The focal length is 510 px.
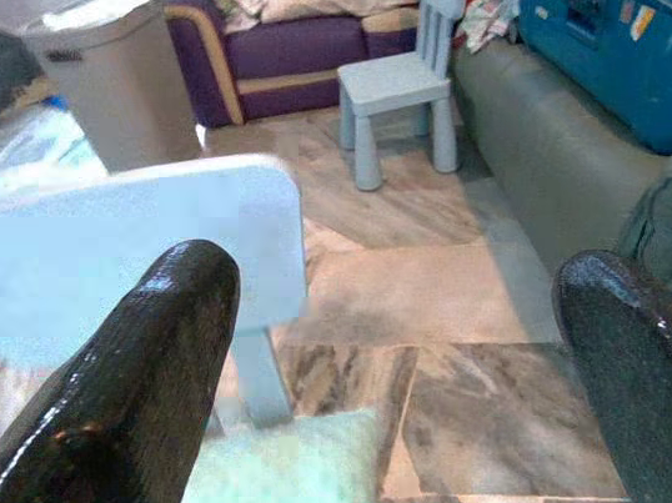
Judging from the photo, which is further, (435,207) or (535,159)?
(435,207)

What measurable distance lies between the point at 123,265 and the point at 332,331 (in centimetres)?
61.8

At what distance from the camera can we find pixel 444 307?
41.06 inches

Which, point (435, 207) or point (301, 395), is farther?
point (435, 207)

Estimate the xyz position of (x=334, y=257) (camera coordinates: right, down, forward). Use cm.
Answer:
(-0.2, 1.5, 120.5)

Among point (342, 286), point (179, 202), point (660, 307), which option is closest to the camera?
point (660, 307)

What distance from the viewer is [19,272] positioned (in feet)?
1.56

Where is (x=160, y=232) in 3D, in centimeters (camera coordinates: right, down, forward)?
(-15.8, -1.7, 46.6)

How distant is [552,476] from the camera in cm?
78.9

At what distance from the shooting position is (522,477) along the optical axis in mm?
795

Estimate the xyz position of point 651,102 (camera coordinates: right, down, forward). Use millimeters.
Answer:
(407, -192, 617)

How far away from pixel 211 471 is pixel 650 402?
0.49 metres

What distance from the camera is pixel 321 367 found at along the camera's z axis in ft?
3.24

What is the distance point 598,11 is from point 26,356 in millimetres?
859

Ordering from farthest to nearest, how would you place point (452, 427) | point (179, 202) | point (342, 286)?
point (342, 286)
point (452, 427)
point (179, 202)

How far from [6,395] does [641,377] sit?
4.068 feet

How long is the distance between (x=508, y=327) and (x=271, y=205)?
68.9 cm

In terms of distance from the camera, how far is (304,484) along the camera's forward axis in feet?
1.53

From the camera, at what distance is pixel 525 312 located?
39.34 inches

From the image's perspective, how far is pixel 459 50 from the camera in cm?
118.7

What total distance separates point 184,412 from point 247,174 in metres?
0.38

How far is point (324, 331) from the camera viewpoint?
1.05m

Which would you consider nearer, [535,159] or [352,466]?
[352,466]
